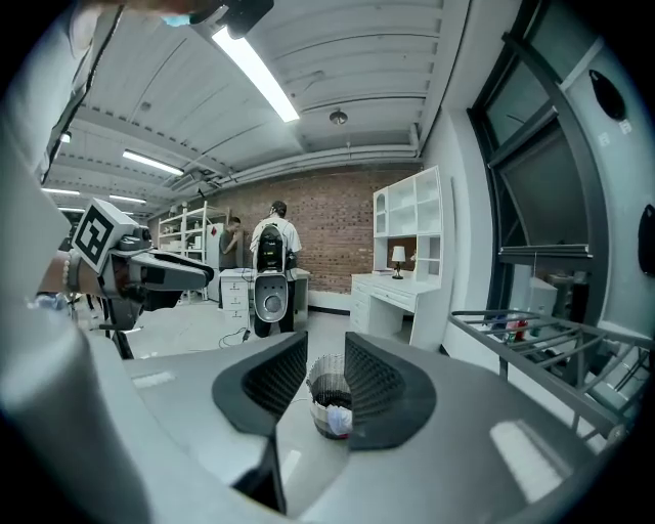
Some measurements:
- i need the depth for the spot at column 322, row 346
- 1.54 metres.
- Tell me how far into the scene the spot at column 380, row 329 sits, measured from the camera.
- 1.67 metres.
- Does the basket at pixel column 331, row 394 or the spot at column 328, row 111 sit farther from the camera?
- The spot at column 328, row 111.
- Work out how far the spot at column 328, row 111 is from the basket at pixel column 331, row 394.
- 2.77 metres.
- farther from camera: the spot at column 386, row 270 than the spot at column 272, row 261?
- Yes.
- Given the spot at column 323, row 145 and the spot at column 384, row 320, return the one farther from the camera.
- The spot at column 323, row 145.
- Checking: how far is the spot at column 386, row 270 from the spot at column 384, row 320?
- 0.68 metres.
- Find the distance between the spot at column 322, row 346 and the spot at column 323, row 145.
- 2.95 metres.
